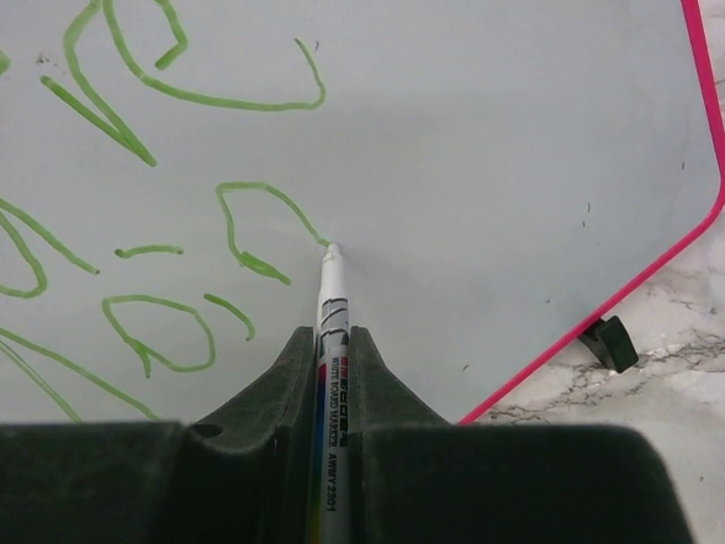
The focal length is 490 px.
> Give me the direct distance from the spot at pixel [1, 58] to the spot at pixel [152, 163]. Measure in inches.
1.8
> Of the spot at pixel [434, 33] and the spot at pixel [385, 246], which sits deeper in the scene?
spot at pixel [385, 246]
> distance from the spot at pixel [434, 33] to the spot at pixel [385, 246], in inches?
3.1
> Work out how far the spot at pixel [1, 58] is from the camera's viewpoint. Measure in inches.
5.1
> What's the distance from my viewpoint to the spot at pixel [152, 163], in inches?
6.1
> Judge whether the spot at pixel [470, 247] lies more than 4 inches away from the camera.
yep
